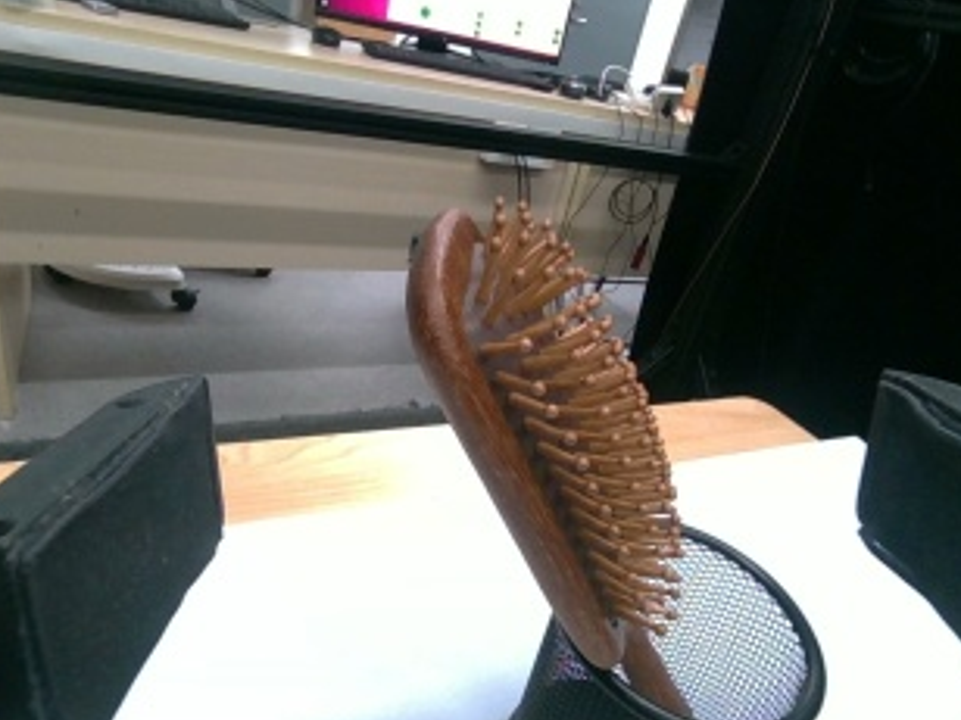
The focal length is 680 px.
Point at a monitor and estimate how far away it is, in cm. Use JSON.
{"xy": [507, 20], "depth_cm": 162.9}
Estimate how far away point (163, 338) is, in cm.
166.4
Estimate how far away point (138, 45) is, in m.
1.068
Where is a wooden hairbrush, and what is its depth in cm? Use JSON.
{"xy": [528, 372], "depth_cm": 14.9}
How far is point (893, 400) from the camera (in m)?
0.087
